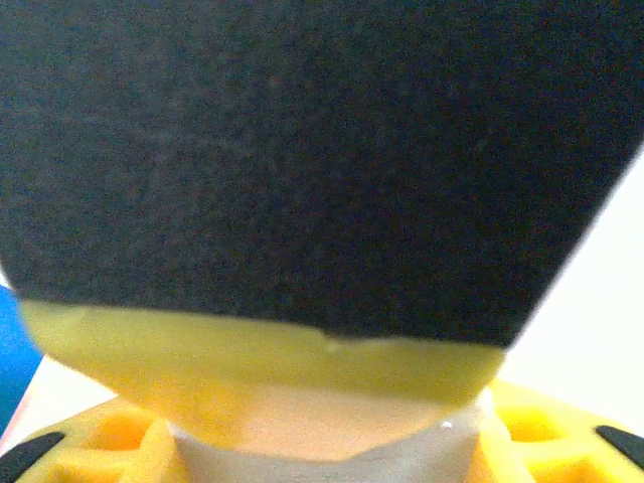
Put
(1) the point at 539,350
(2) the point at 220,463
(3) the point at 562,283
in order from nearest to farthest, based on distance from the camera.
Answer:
(2) the point at 220,463 < (1) the point at 539,350 < (3) the point at 562,283

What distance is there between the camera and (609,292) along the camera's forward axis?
1.091ft

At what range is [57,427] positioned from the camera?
0.063 metres

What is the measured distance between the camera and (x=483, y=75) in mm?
24

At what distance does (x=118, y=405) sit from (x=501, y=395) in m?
0.069

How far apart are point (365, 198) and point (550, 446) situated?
0.179ft

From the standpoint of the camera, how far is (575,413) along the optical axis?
65mm

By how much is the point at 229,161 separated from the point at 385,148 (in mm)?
10

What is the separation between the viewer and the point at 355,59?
0.024m

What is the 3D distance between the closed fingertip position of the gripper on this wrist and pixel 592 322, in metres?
0.323

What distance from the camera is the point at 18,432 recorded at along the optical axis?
16.24 inches

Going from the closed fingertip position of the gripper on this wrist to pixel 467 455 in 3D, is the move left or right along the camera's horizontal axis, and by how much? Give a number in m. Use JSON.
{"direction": "right", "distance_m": 0.020}

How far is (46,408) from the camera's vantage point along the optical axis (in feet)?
1.442

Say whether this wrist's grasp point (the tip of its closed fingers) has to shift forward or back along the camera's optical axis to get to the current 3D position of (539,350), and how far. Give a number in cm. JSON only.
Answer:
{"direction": "forward", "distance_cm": 23.8}

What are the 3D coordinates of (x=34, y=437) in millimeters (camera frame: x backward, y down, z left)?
(-60, 30, 44)

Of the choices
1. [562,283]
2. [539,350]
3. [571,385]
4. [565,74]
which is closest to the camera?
[565,74]

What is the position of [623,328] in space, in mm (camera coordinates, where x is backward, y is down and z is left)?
(-313, 70, -240)

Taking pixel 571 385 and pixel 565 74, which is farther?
pixel 571 385

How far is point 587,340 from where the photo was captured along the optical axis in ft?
1.050

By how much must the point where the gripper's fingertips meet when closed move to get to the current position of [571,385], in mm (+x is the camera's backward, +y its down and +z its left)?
(-214, 79, -194)

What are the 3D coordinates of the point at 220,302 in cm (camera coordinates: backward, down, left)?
(-2.9, 0.4, 0.7)

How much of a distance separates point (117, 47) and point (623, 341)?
0.389m

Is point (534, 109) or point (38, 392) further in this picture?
point (38, 392)

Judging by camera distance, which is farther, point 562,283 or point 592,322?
point 562,283

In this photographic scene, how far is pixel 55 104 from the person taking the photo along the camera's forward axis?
0.085 feet

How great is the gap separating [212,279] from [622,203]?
45.1cm
